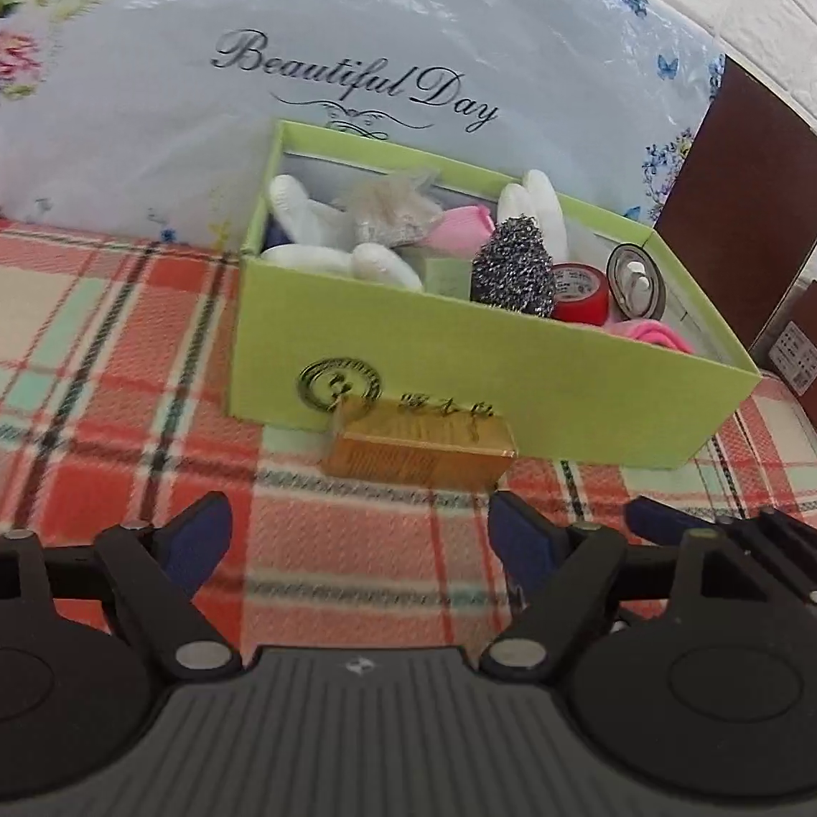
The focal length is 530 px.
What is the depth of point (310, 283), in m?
0.186
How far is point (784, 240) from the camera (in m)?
0.360
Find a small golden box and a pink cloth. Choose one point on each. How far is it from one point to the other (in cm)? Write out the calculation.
Small golden box: pixel (421, 451), depth ~ 21.9 cm
Pink cloth: pixel (657, 333), depth ~ 22.9 cm
Offset in the image plane ~ 13.0 cm
Depth offset = 22.9 - 21.9 = 1.0 cm
Distance = sqrt(offset in the image plane**2 + depth offset**2) = sqrt(13.0**2 + 1.0**2) = 13.0 cm
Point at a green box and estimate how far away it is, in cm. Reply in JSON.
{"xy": [482, 380], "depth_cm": 22.3}
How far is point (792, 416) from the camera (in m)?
0.386
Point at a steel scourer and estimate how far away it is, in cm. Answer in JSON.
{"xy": [514, 268], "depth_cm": 24.1}
